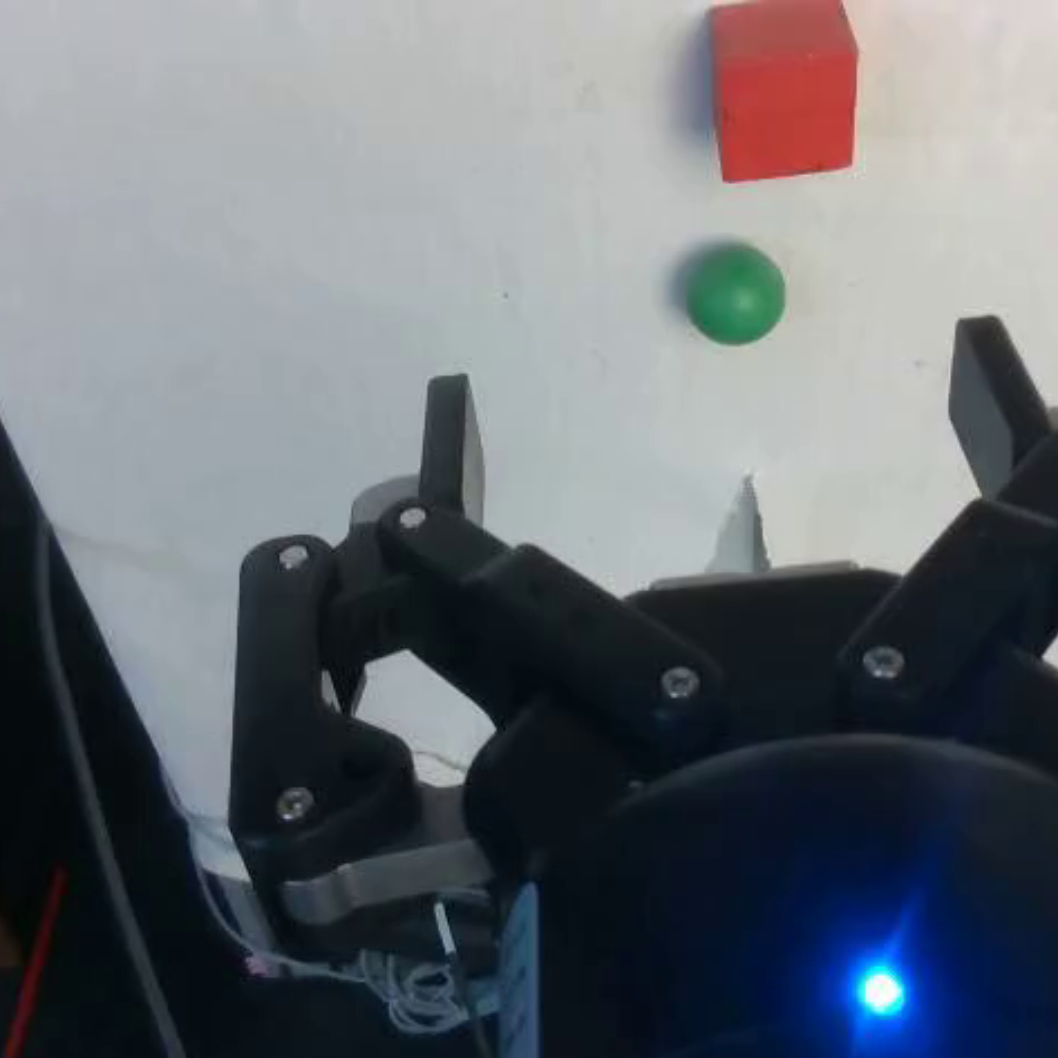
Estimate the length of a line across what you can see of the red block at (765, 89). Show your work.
Actual size ≈ 5.2 cm
Edges: (713, 91), (856, 86)
Size in the image = √((856 − 713)² + (91 − 86)²) = 143 px
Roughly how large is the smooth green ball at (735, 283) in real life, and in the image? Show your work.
Actual size ≈ 4.2 cm
Edges: (735, 244), (735, 343)
Size in the image = 343 − 244 = 99 px
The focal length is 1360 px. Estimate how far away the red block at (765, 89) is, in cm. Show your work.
Depth = focal length × actual size / size in the image = 1360 × 5.2 / 143 = 49.5 cm
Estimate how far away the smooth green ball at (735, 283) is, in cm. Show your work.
Depth = focal length × actual size / size in the image = 1360 × 4.2 / 99 = 57.7 cm
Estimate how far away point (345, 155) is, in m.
0.575
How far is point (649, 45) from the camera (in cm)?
54.0
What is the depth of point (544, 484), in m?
0.705
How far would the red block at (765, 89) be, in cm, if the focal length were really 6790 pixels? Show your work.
Depth = focal length × actual size / size in the image = 6790 × 5.2 / 143 = 246.9 cm
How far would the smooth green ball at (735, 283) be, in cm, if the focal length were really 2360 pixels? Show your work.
Depth = focal length × actual size / size in the image = 2360 × 4.2 / 99 = 100.1 cm
